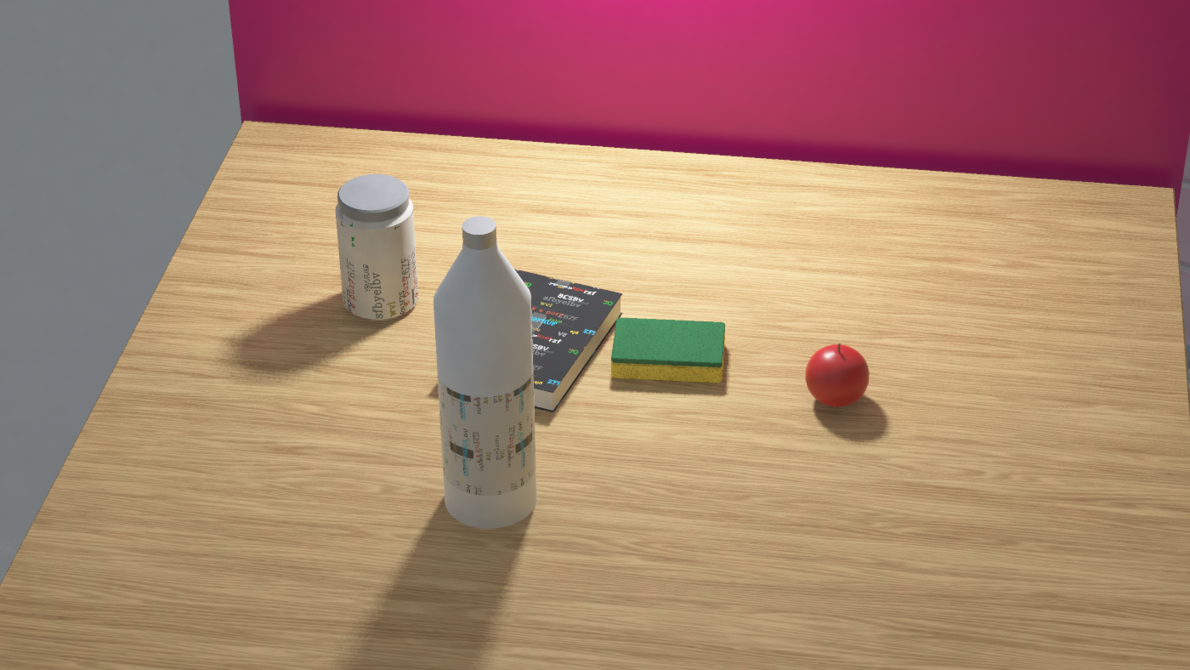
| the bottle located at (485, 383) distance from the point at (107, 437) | 0.44 m |
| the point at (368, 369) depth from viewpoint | 2.50 m |
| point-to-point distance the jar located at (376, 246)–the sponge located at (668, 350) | 0.32 m |
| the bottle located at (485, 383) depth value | 2.19 m |
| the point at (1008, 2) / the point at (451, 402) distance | 0.86 m |
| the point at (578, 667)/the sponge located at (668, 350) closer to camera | the point at (578, 667) |
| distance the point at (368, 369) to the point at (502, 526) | 0.29 m |
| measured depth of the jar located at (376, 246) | 2.50 m |
